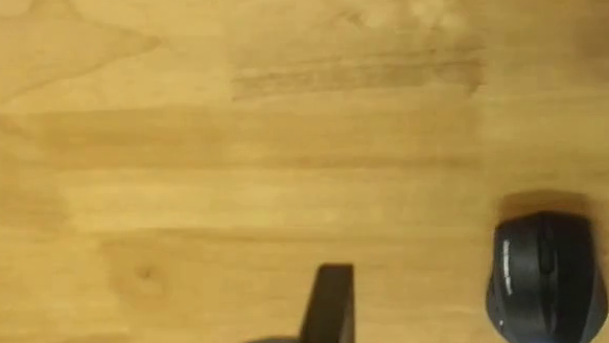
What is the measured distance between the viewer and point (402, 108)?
409 millimetres

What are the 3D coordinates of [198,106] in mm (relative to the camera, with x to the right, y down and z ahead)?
(-56, -35, 430)

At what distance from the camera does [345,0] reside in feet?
1.28

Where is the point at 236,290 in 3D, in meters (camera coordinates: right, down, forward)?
(-0.041, 0.074, 0.482)

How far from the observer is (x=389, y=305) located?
0.47m

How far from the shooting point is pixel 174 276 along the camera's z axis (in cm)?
48.5

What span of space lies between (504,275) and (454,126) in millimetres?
87

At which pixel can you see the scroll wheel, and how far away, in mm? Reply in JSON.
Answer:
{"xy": [546, 255], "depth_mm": 404}

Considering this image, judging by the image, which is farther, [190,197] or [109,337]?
[109,337]

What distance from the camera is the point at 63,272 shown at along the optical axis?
49.8cm

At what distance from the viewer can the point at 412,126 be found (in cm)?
41.2

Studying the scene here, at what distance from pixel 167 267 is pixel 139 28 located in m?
0.15

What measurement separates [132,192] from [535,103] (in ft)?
0.77

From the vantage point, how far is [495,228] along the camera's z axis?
430 mm

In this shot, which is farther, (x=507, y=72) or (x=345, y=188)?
(x=345, y=188)

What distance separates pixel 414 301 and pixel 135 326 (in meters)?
0.18

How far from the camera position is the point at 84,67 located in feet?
1.42

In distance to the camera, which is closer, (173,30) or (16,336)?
(173,30)
